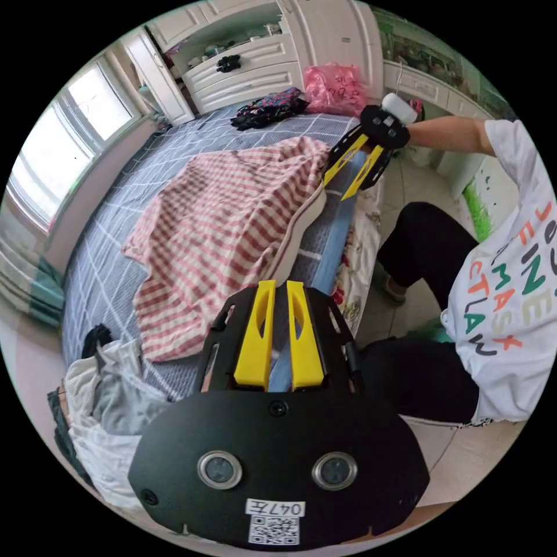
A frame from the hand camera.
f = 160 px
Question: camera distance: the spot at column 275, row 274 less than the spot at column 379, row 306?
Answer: Yes.

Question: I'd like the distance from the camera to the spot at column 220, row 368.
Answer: 6.3cm.

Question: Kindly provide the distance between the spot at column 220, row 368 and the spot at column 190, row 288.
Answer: 28.1cm.

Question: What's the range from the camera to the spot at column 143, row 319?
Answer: 29.6cm.

